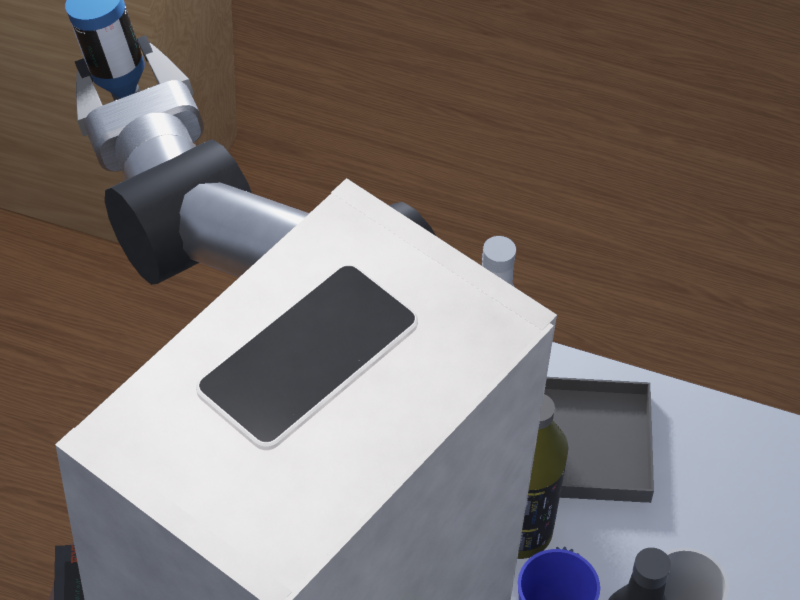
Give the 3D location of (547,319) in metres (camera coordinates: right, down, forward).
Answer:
(0.102, 0.013, 1.415)

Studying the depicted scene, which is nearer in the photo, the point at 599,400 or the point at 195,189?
the point at 195,189

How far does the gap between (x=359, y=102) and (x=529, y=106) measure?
0.295m

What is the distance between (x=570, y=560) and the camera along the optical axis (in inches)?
72.89

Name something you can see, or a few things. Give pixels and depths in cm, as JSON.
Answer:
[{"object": "tray", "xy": [605, 438], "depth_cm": 203.4}, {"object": "bottle", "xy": [107, 44], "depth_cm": 209.2}]

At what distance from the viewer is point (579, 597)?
187.4cm

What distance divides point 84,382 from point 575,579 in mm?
1472

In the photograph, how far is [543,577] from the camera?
187.2 centimetres

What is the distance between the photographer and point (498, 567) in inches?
64.75

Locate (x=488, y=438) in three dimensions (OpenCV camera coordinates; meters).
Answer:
(0.062, 0.097, 1.433)

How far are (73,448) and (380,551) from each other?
215 mm

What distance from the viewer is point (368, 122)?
3.520 meters

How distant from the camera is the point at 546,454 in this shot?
1826 mm

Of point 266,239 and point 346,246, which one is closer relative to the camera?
point 346,246

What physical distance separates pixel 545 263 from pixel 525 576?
5.058 ft

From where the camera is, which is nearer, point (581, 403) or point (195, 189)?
point (195, 189)

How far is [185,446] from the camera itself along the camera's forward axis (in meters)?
1.345

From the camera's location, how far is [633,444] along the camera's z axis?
2031mm
